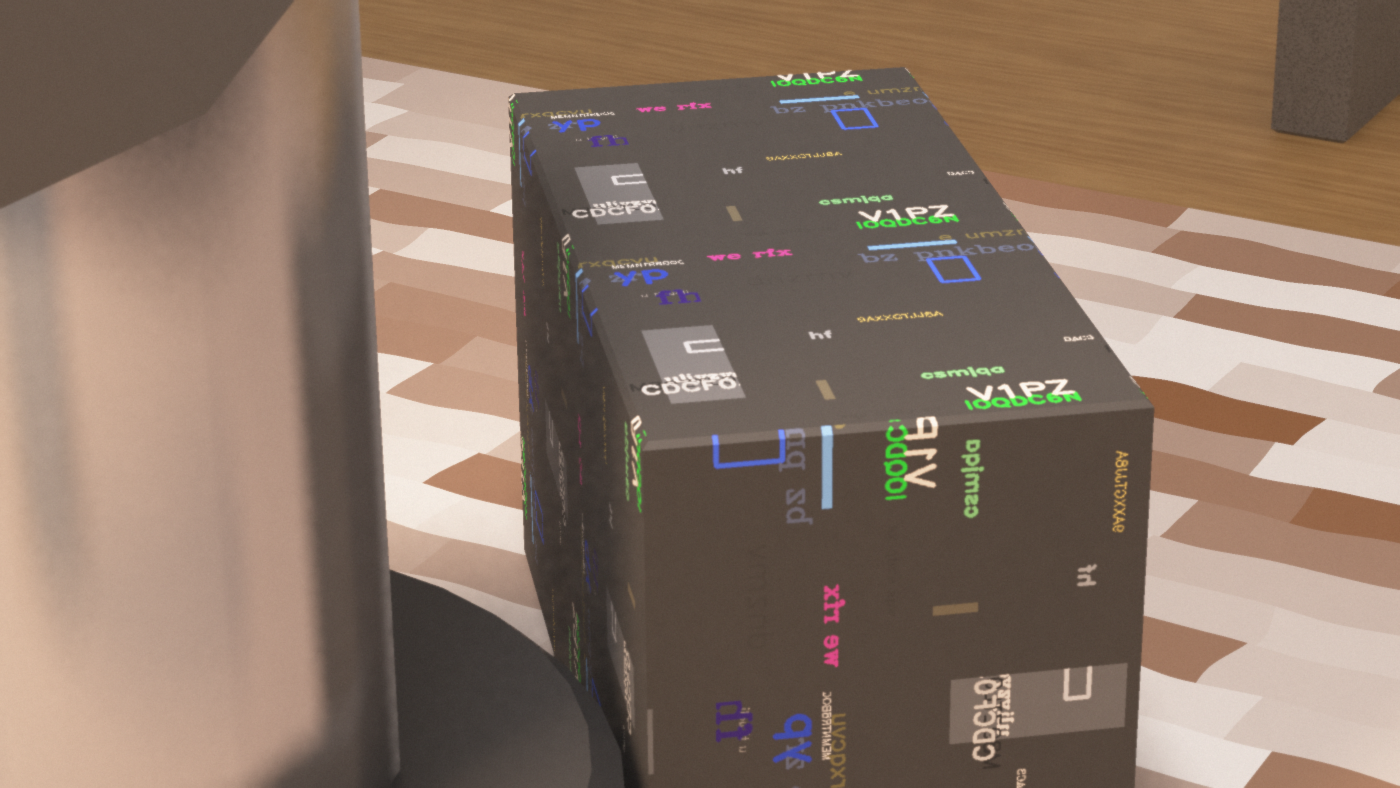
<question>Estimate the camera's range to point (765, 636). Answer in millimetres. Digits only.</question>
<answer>394</answer>
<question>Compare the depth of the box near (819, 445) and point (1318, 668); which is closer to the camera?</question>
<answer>box near (819, 445)</answer>
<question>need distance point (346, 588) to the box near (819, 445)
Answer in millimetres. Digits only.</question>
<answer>58</answer>
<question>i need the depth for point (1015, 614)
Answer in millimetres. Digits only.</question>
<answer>399</answer>
